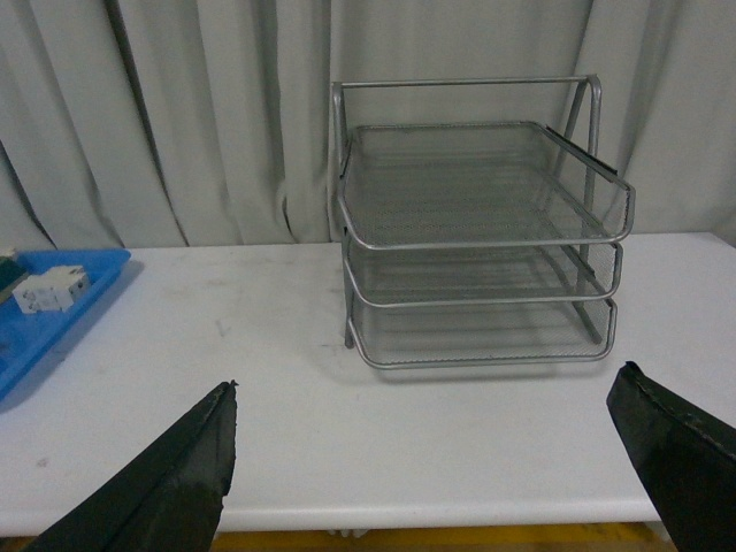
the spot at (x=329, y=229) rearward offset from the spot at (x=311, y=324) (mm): 159
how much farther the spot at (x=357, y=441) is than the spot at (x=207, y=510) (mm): 329
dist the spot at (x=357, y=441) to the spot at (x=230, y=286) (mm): 318
